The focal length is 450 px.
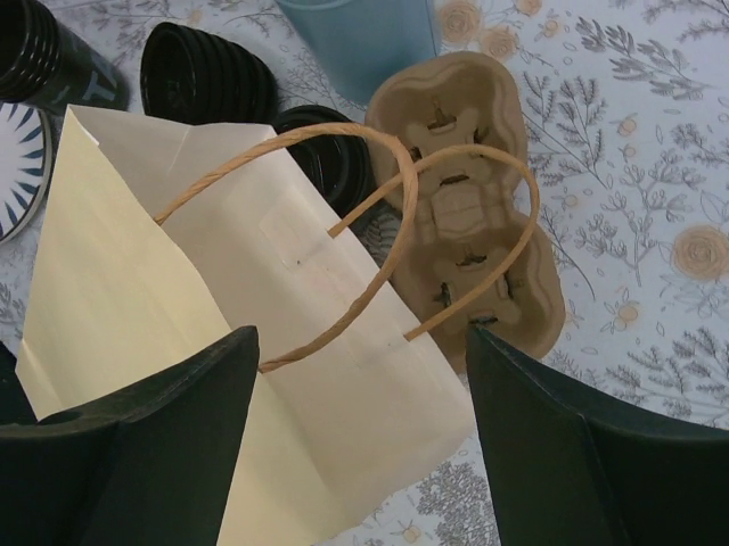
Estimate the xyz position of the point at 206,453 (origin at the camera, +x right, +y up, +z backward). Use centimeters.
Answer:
(-3.6, -4.0, -10.2)

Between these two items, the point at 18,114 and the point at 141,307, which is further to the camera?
the point at 18,114

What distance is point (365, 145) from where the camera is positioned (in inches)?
11.39

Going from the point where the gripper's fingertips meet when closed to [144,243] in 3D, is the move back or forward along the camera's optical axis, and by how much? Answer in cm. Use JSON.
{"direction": "forward", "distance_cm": 5.3}

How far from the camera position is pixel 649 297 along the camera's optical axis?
32.8 cm

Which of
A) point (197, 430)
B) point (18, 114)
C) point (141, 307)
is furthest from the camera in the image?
point (18, 114)

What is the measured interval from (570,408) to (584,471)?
0.01m

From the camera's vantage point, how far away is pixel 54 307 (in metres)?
0.27

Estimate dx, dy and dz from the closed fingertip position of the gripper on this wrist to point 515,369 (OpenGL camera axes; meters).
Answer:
(0.036, -0.002, 0.047)

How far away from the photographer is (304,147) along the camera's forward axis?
0.29 meters

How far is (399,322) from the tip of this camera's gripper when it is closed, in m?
0.07

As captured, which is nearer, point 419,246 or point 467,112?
point 419,246

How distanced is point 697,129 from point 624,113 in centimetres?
5.1

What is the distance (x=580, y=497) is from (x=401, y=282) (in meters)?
0.24

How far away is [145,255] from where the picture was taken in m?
0.20

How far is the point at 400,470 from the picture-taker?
21.2 centimetres

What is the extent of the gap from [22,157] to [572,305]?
1.865ft

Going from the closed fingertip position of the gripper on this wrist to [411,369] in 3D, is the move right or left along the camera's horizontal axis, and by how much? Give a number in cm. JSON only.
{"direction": "right", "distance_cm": 2.4}

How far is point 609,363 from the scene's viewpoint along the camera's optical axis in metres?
0.33

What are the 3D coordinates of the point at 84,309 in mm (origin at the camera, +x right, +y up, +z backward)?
(-156, -18, -247)

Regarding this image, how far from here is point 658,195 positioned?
1.078ft

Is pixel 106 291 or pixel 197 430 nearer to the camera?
pixel 197 430

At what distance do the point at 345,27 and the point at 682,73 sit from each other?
252mm

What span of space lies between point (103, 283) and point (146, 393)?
0.17 meters

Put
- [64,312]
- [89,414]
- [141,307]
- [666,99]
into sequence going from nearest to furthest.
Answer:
1. [89,414]
2. [141,307]
3. [64,312]
4. [666,99]

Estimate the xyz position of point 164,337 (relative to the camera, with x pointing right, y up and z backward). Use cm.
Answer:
(-9.6, -2.8, -21.3)

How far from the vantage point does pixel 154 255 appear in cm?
20.1
